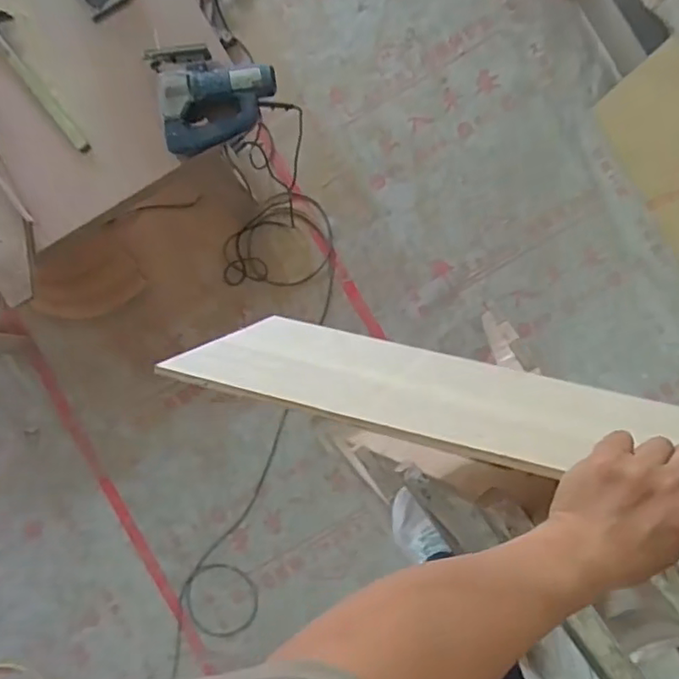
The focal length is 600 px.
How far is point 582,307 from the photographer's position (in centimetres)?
192.0

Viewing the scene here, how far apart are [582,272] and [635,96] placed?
1.738ft

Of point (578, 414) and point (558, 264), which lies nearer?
point (578, 414)

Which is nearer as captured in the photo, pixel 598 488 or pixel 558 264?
pixel 598 488

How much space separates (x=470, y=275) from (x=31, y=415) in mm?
1518

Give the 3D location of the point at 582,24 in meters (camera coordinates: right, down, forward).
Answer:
(0.759, -0.987, 1.870)

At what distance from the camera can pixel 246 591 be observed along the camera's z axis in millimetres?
1960

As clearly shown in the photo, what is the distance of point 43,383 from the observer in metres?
2.01

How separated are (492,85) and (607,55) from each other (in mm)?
362

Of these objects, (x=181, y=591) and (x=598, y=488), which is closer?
(x=598, y=488)

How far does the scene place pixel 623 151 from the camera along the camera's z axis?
183.1 centimetres

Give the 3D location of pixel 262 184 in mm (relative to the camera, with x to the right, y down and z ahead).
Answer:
(-245, -497, 1911)

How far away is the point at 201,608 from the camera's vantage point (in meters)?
1.88

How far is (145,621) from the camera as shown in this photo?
198.8 centimetres

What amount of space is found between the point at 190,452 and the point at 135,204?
0.82 meters

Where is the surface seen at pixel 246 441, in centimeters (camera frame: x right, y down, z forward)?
(-30.5, 33.6, 196.9)

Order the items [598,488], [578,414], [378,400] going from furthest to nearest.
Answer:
1. [578,414]
2. [378,400]
3. [598,488]

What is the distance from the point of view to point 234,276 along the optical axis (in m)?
1.99

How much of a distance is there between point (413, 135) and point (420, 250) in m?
0.37

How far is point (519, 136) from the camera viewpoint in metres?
1.91

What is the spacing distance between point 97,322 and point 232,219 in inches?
22.34

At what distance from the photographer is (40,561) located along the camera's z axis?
1.93 m

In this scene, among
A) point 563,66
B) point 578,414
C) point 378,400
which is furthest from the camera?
point 563,66
